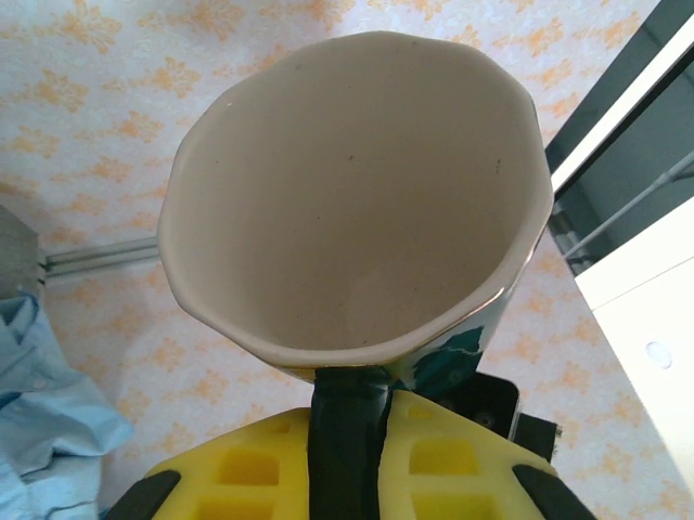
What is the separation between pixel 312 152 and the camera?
126 millimetres

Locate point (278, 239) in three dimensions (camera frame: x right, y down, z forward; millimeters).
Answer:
(-19, -6, 131)

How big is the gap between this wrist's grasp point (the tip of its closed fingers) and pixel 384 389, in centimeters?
1.7

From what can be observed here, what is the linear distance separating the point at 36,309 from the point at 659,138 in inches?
107.29

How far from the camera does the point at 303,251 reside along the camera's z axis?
0.455 feet

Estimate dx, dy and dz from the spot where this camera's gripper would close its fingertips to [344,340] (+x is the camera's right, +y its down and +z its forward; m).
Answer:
(0.000, -0.007, 0.056)

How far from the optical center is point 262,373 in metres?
0.72

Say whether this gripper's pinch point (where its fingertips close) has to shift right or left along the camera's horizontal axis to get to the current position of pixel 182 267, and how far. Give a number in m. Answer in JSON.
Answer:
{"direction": "left", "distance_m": 0.035}

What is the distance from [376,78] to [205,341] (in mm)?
691

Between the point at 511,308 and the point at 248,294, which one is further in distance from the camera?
the point at 511,308

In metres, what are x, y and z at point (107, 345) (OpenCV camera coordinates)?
(-0.395, 0.142, 0.716)

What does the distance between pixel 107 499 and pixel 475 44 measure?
2.723 ft

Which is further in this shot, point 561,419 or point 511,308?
point 511,308

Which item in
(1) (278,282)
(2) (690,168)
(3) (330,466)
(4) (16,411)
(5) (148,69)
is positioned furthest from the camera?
(2) (690,168)

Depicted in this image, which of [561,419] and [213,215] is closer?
[213,215]

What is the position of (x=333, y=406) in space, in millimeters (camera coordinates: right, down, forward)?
(-2, 26, 77)

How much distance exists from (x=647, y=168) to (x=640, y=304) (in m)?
0.82

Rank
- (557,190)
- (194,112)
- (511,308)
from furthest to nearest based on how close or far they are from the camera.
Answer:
(557,190) → (511,308) → (194,112)

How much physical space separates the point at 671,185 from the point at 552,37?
5.905 ft

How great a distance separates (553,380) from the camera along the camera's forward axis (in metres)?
0.75

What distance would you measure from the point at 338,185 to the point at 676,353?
2.28 metres

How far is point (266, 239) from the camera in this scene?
12.8cm

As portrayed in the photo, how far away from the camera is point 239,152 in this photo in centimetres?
11.3

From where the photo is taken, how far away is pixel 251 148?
11.5 centimetres

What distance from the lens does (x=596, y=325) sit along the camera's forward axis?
0.79 m

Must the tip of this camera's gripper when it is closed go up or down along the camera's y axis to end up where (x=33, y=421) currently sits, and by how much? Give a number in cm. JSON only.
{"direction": "down", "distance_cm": 13.1}

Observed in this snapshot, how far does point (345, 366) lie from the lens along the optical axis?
75 mm
